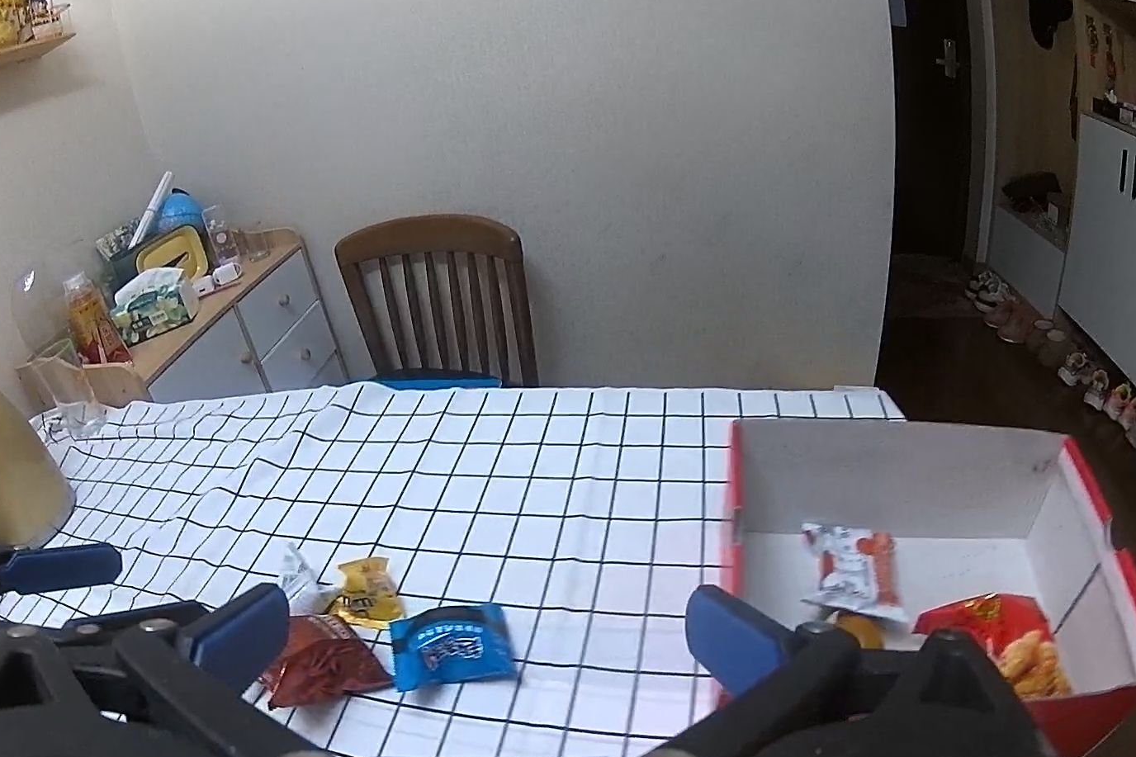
estimated depth of the crinkled red-brown packet located at (321, 661) = 0.370 m
the checked table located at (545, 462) depth = 0.556 m
the blue packet located at (451, 645) to the crinkled red-brown packet located at (321, 661) dist = 0.085 m
the blue packet located at (451, 645) size along longest axis = 0.081 m
the blue packet located at (451, 645) depth = 0.377 m
